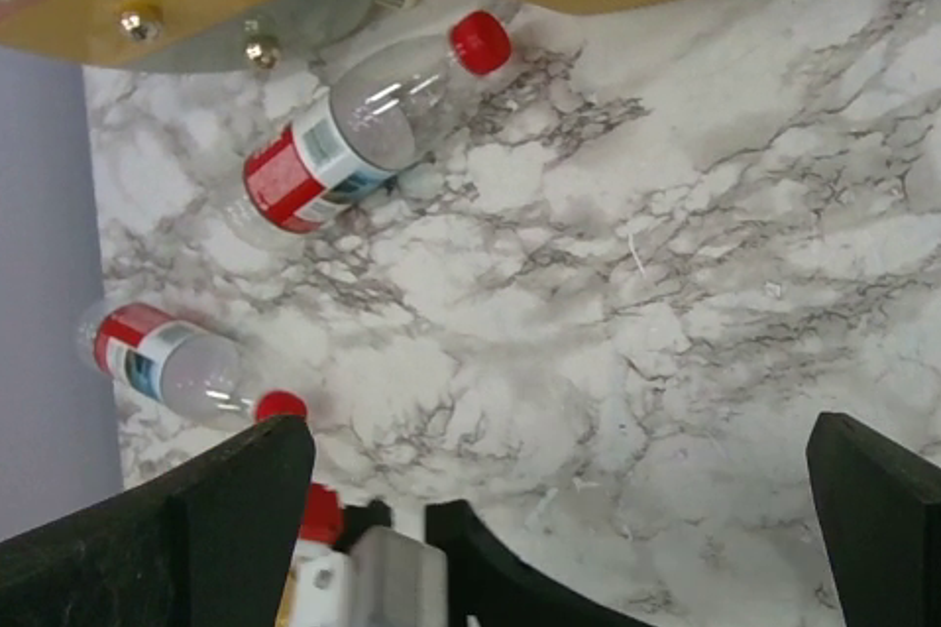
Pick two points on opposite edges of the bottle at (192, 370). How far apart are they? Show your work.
Real span ≈ 5.9 cm
Edges: (175, 411), (208, 333)
Span in pixels = √((208 - 175)² + (411 - 333)²) = 85 px
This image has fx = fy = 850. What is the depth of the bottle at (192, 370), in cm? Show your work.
Distance = focal length · real span / span in pixels = 850 · 5.9 / 85 = 59.0 cm
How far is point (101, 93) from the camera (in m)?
0.730
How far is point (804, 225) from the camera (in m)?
0.411
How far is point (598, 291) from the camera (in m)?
0.474
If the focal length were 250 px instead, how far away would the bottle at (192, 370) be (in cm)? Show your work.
Distance = focal length · real span / span in pixels = 250 · 5.9 / 85 = 17.4 cm
